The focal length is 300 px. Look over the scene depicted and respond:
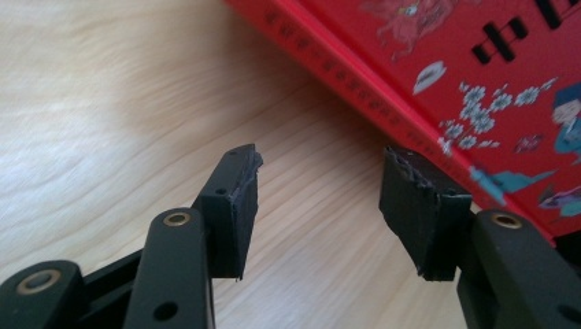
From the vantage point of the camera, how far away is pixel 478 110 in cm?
13.2

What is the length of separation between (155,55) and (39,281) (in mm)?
107

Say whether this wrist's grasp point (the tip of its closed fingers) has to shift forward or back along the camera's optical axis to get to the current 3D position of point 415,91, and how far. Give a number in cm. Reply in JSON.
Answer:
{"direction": "forward", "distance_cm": 1.8}

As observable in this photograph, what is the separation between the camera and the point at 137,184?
0.371ft

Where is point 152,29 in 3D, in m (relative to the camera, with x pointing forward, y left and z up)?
(0.135, 0.063, 0.062)

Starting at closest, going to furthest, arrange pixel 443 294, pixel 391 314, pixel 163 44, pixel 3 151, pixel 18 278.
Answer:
pixel 18 278
pixel 3 151
pixel 163 44
pixel 391 314
pixel 443 294

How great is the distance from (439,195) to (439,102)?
77 mm

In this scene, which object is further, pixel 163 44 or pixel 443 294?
pixel 443 294

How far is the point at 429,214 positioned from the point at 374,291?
113mm

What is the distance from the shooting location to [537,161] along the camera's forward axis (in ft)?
0.475

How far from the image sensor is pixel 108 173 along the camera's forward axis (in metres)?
0.108

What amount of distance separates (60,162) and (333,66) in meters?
0.103

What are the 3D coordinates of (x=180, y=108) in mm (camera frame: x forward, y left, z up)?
(132, 49, 25)

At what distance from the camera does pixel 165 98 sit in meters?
0.129

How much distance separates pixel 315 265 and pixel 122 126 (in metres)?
0.108

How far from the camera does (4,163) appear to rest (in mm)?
93

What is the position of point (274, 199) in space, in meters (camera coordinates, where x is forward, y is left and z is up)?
(0.147, 0.008, -0.017)

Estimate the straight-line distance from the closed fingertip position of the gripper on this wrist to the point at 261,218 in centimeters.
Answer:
4.4

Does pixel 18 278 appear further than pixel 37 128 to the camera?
No

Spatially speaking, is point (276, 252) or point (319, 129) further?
point (319, 129)

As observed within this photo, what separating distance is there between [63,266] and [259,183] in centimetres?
9.4

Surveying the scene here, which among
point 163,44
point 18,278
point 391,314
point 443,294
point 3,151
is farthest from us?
point 443,294

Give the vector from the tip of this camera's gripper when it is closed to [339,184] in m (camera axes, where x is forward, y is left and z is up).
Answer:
(0.065, -0.019, -0.010)

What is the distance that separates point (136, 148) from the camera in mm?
116

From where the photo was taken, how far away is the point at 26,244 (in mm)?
90

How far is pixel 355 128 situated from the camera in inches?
7.93

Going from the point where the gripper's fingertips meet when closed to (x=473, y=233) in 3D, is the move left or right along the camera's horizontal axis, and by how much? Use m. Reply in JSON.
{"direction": "right", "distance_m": 0.033}
